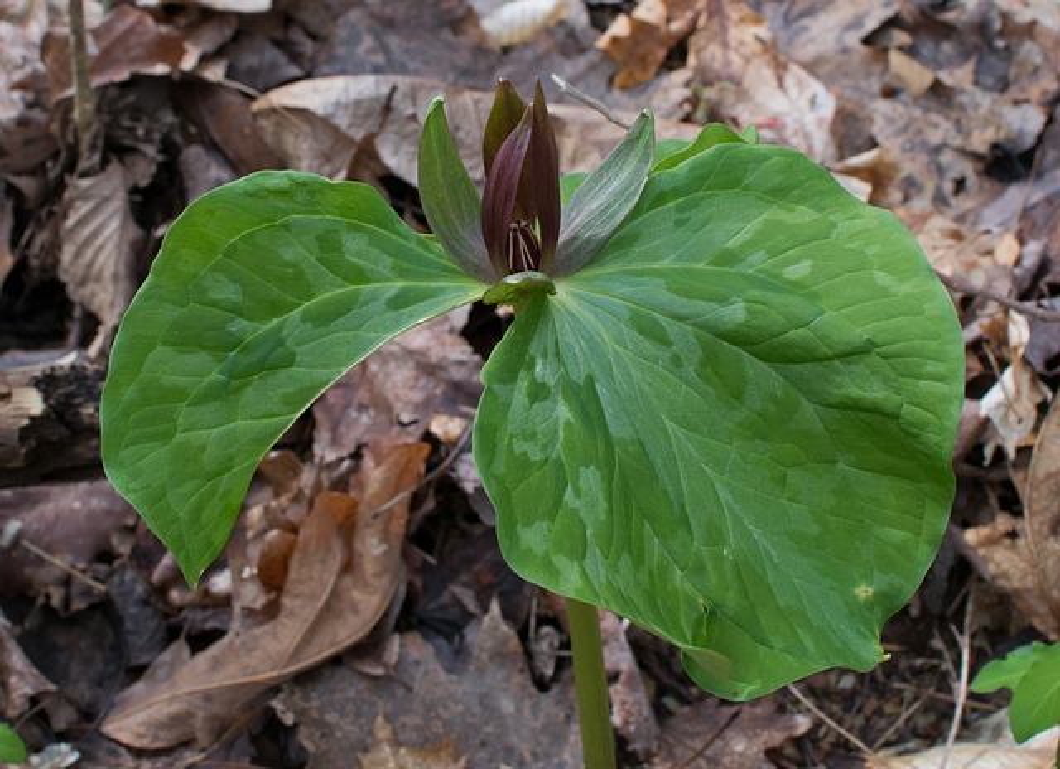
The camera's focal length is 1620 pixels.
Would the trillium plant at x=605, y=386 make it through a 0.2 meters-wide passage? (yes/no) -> yes
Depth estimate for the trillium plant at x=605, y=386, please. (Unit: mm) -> 306 millimeters
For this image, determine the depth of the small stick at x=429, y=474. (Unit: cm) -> 44.7 centimeters
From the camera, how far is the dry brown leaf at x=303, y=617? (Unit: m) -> 0.418 meters
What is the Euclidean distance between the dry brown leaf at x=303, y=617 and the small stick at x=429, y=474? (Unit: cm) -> 5.5 centimeters
